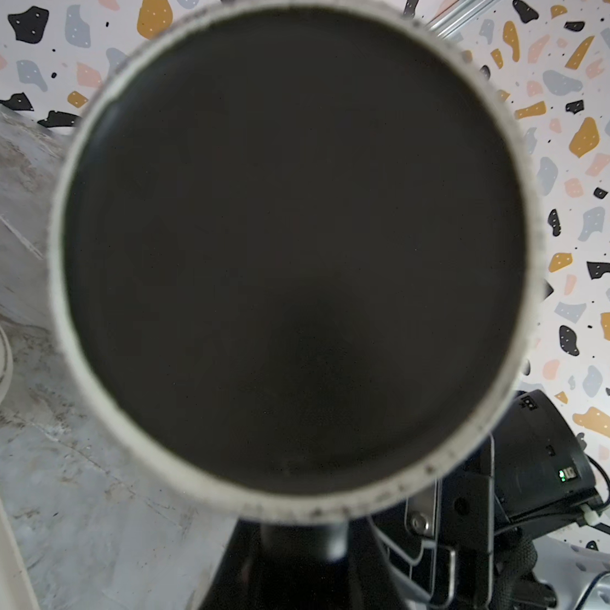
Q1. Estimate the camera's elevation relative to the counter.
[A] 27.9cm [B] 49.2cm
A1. [A] 27.9cm

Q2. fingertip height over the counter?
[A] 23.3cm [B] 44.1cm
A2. [A] 23.3cm

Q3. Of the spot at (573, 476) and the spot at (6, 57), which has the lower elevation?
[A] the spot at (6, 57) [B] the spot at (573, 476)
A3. [A] the spot at (6, 57)

